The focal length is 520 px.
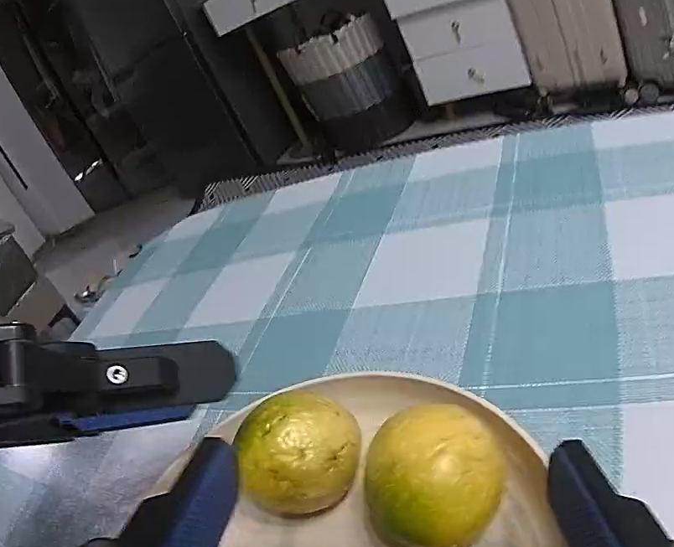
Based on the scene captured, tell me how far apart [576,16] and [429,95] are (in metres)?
0.562

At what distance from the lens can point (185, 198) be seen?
2.377 meters

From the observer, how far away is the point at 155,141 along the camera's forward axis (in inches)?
87.12

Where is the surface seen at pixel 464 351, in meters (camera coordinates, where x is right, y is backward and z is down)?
(0.064, -0.251, 0.039)

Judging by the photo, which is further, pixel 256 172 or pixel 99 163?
pixel 99 163

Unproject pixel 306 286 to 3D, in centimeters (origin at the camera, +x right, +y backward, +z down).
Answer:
(-2.2, -36.3, 0.9)

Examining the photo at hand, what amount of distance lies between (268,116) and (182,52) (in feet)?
1.493

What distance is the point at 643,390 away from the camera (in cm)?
18.4

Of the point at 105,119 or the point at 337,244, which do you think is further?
the point at 105,119

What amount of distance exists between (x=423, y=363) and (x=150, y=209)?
250.1 cm

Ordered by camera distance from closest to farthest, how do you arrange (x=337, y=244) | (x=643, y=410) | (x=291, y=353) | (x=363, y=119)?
(x=643, y=410) < (x=291, y=353) < (x=337, y=244) < (x=363, y=119)

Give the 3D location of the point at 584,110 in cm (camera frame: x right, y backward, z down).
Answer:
(76.7, -144.1, -53.6)

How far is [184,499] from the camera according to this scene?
3.70 inches

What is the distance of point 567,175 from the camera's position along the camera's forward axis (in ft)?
1.086

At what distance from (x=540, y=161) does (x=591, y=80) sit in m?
1.316

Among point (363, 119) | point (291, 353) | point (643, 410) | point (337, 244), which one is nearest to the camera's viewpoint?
point (643, 410)

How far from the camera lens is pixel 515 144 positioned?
395 millimetres

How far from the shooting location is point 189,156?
219.0 cm

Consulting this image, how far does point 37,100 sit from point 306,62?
71.51 inches

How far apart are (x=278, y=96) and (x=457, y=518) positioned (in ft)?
6.631

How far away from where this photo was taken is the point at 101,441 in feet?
1.032

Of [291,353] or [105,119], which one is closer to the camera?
[291,353]

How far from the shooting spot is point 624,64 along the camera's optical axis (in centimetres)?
130.9
